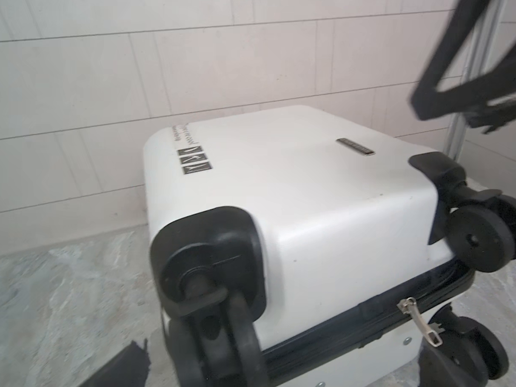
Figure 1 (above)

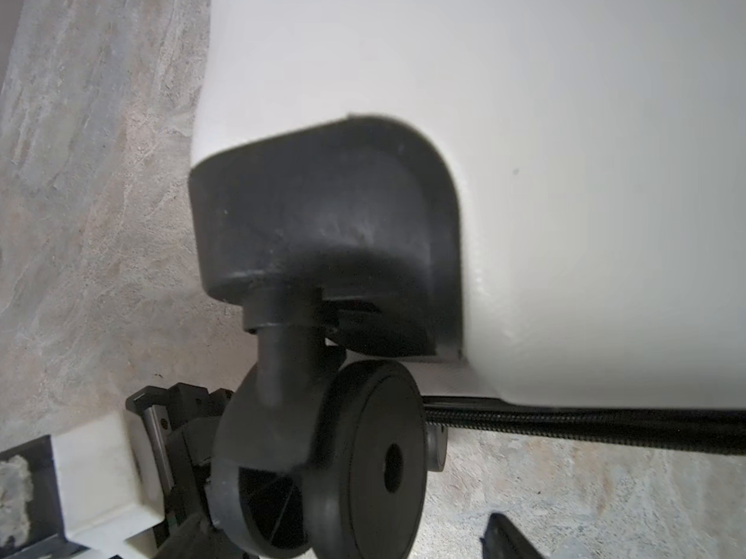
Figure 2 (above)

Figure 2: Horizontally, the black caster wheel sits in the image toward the left.
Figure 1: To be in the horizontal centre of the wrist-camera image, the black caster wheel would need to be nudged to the left.
